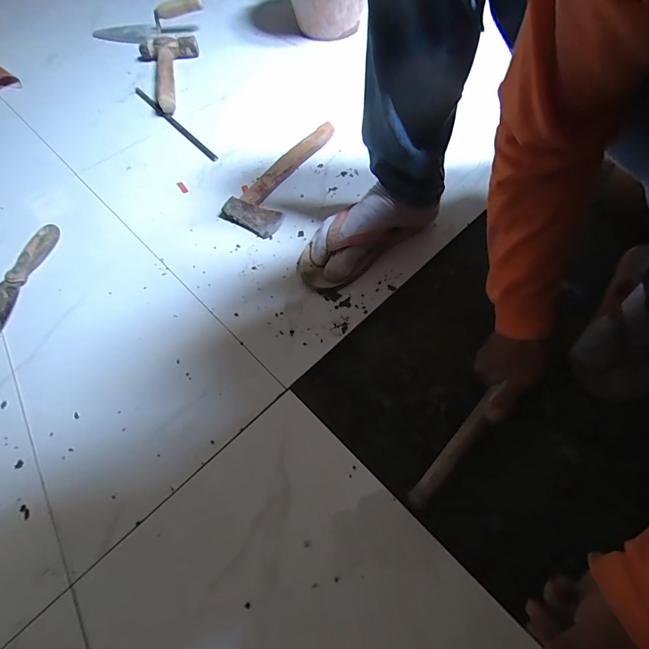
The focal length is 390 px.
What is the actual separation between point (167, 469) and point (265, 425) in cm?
12.3

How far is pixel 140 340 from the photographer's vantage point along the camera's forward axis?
0.547 m

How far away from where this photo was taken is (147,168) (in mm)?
732

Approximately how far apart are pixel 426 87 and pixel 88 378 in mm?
554

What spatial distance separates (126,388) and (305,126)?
852mm

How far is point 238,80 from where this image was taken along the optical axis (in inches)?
35.72

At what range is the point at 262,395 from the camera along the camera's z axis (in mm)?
495

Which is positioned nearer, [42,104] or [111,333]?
[111,333]

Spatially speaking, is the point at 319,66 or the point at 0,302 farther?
the point at 319,66

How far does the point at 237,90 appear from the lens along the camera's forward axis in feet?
2.966

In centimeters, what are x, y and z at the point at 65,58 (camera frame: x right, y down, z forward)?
(-67.6, -69.7, 99.7)

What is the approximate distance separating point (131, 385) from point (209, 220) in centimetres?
30.4

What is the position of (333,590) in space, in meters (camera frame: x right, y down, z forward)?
(0.010, 0.260, 0.386)

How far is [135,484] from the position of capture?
453 millimetres

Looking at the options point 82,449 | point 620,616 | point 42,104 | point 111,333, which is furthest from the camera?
point 42,104

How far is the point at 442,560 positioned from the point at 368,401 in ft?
0.614

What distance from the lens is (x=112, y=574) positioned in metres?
0.407

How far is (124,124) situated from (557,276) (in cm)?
91.1

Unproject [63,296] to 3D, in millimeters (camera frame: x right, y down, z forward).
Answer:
(-397, -43, 592)

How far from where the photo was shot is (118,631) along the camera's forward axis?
38.0cm

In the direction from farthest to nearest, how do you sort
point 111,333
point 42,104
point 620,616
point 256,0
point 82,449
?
1. point 256,0
2. point 42,104
3. point 111,333
4. point 82,449
5. point 620,616

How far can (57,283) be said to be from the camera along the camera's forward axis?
23.75 inches

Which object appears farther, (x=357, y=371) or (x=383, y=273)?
(x=383, y=273)
